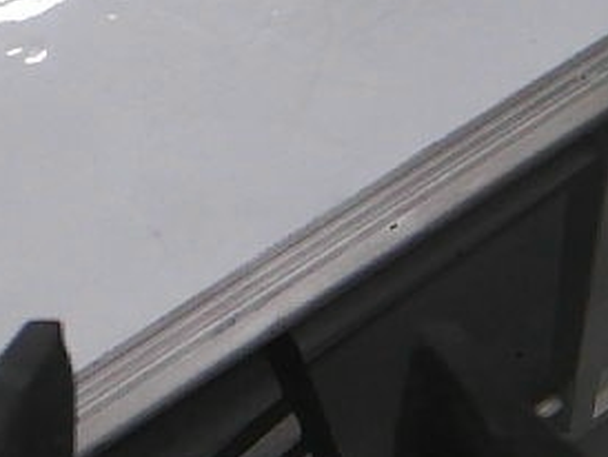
- measured depth of the spot at pixel <531, 109> (mm): 304
- the spot at pixel <433, 36> distance from lens (mm): 290
- the spot at pixel <89, 38> distance to camera (mm): 258
- the spot at pixel <78, 149> observed depth (mm): 263
- line length the spot at pixel <413, 120> to the spot at pixel <291, 287> (mm): 55
- depth reading for the spot at pixel <413, 120> (mm): 294
- real distance the spot at pixel <531, 109> to the spot at pixel <433, 36> (mm): 36
